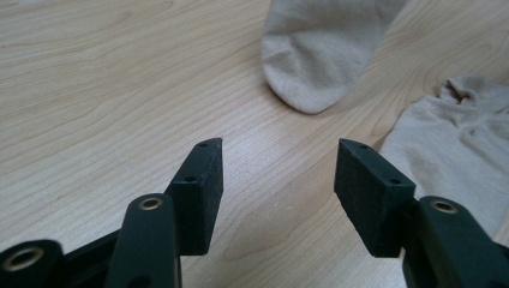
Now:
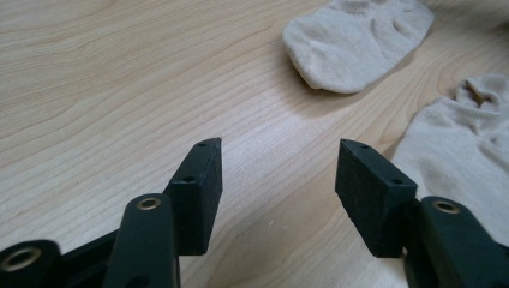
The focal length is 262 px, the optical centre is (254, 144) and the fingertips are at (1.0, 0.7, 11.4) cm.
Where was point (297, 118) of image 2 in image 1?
[296, 115]
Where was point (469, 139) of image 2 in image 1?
[451, 131]
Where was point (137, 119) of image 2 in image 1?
[155, 117]
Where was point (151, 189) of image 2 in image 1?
[167, 179]
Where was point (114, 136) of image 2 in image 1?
[136, 131]
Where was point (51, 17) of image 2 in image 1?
[74, 29]
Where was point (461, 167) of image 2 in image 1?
[443, 155]
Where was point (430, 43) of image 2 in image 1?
[416, 48]
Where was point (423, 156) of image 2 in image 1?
[408, 145]
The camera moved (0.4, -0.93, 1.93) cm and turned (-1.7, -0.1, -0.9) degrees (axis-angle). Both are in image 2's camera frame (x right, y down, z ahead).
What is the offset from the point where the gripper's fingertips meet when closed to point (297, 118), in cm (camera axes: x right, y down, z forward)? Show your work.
Match in image 1: (296, 115)
Lens distortion: small
Corrected for the turn = (296, 115) rotated by (1.7, 0.1, 0.9) degrees = (297, 108)
Parallax in y = 108 - 118 = -10 px
Pixels from centre = 108 - 144 = -36 px
Depth = (focal length * move down - pixels from centre * move ahead) / parallax = (262 * (-0.93) - (-36) * 1.93) / (-10) = (-243.66 - (-69.48)) / (-10) = -174.18 / (-10) = 17.4 cm
Right of the camera = (x - centre x) * depth / focal length = (297 - 254) * 17.4 / 262 = 2.9 cm
Down from the camera = (y - centre y) * depth / focal length = (118 - 144) * 17.4 / 262 = -1.7 cm
From the fingertips = (right, down, depth) - fingertips = (2.9, -1.7, 17.4) - (1.0, 0.7, 11.4) = (1.9, -2.4, 6.0) cm
If I closed now, would that point be between the fingertips? no
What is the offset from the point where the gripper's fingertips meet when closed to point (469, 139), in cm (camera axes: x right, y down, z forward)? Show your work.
Match in image 1: (451, 131)
Lens distortion: small
Corrected for the turn = (451, 131) rotated by (1.7, 0.1, 0.9) degrees = (452, 126)
Parallax in x = 452 - 469 = -17 px
Pixels from centre = 452 - 254 = 198 px
Depth = (focal length * move right - pixels from centre * move ahead) / parallax = (262 * 0.4 - 198 * 1.93) / (-17) = (104.8 - 382.14) / (-17) = -277.34 / (-17) = 16.3 cm
Right of the camera ≈ 13.6 cm
Down from the camera ≈ -0.3 cm
From the fingertips = (right, down, depth) - fingertips = (13.6, -0.3, 16.3) - (1.0, 0.7, 11.4) = (12.6, -1.0, 4.9) cm
If I closed now, would that point be between the fingertips? no
